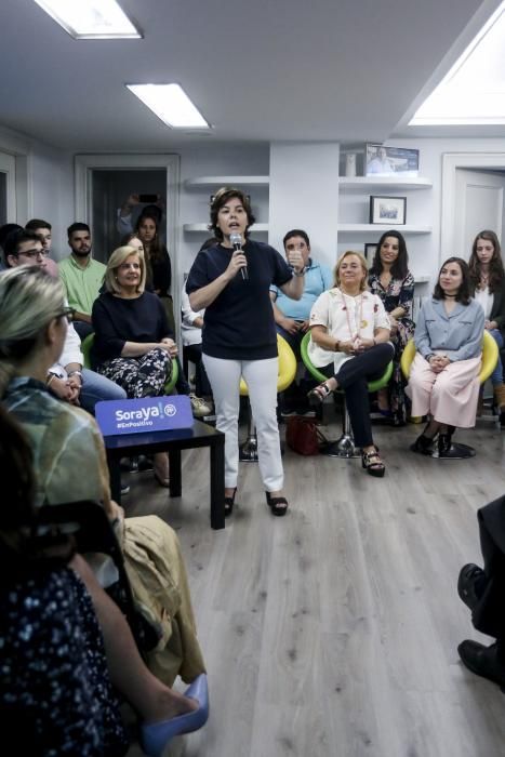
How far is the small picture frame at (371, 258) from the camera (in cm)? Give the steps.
Edge pixels: (372, 243), (369, 270)
Real size ≈ 25.2 cm
Apparent size = √((372 - 369)² + (270 - 243)²) = 27 px
Focal length ≈ 710 px
Depth = focal length · real size / apparent size = 710 · 25.2 / 27 = 662.7 cm
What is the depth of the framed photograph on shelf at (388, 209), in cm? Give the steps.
Edge pixels: (369, 211), (406, 211)
Real size ≈ 33.7 cm
Apparent size = 406 - 369 = 37 px
Depth = focal length · real size / apparent size = 710 · 33.7 / 37 = 646.7 cm
